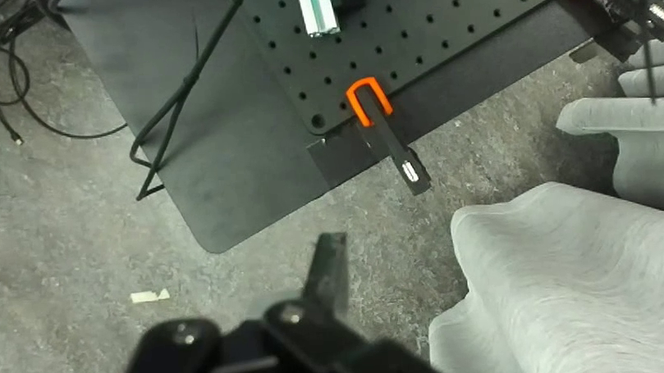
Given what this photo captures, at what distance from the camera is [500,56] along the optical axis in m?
0.52

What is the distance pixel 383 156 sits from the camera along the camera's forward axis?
1.712 feet

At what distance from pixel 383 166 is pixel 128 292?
31.41 inches

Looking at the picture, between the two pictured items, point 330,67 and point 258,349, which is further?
point 330,67

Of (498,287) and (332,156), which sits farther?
(498,287)

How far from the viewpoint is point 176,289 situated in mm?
1715

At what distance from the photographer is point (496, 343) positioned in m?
1.08

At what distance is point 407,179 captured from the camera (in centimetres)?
49.2

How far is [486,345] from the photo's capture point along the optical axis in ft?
3.61

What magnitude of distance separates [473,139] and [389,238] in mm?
338

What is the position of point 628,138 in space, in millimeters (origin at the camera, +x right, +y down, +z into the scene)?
(682, -111, 1328)

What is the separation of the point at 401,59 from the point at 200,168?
0.682 ft

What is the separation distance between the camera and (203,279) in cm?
169.5

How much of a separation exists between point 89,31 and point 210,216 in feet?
0.65

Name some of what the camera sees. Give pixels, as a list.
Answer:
- curtain [585,280]

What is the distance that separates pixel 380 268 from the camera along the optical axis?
1.59 metres

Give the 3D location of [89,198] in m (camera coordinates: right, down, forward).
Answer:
(-0.667, 0.033, 1.744)

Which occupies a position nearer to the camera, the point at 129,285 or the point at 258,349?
the point at 258,349
